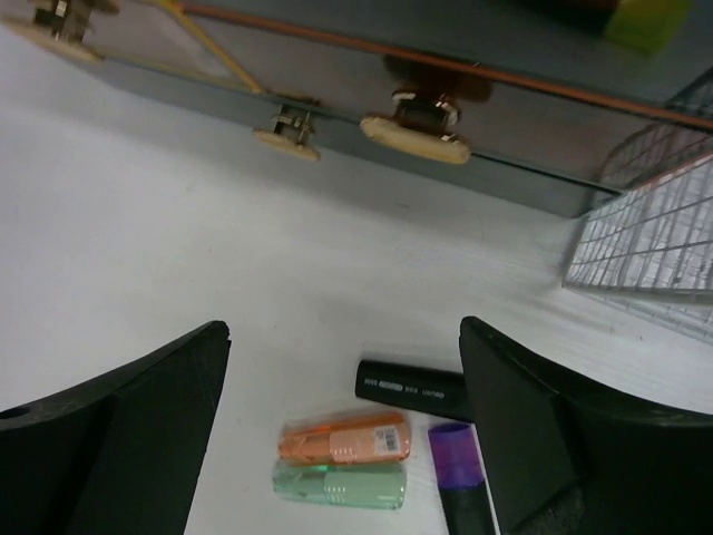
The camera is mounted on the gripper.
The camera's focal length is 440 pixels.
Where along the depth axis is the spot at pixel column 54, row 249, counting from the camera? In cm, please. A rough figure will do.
33 cm

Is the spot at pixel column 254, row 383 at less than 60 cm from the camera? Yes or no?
yes

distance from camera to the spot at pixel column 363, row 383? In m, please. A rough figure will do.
0.27 m

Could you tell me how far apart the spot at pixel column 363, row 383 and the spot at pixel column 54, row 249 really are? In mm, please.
257 mm

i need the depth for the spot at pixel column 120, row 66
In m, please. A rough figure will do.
0.24 m

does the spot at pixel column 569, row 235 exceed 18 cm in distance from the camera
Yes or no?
yes

